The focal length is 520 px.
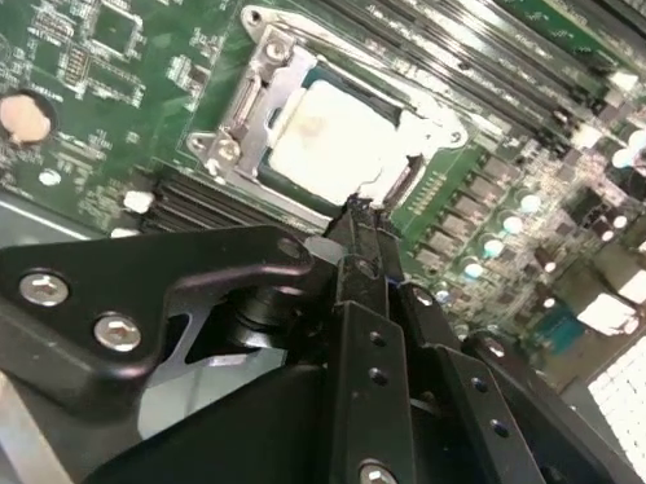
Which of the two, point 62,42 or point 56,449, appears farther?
point 62,42

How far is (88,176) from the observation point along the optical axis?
9.00 inches

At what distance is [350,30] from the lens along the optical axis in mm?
196

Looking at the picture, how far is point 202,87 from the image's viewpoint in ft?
0.684

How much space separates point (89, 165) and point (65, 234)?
35mm

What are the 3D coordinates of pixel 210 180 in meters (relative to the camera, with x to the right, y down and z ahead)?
(-0.050, -0.027, 0.230)

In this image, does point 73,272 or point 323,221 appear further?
point 323,221

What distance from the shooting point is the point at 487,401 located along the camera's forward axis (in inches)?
3.45

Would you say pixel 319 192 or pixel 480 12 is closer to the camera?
pixel 480 12

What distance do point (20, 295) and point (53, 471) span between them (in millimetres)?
23

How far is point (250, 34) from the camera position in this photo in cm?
19.8

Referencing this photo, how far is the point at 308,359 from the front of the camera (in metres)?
0.101

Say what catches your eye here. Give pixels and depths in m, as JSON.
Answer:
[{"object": "small flat square cpu", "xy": [329, 136], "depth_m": 0.210}]

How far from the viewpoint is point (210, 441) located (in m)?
0.065

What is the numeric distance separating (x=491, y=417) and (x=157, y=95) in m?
0.182

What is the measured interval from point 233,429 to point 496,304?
22.1 centimetres

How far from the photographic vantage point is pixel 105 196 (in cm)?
23.3

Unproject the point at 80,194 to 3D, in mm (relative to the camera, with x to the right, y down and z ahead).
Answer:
(-109, -21, 233)
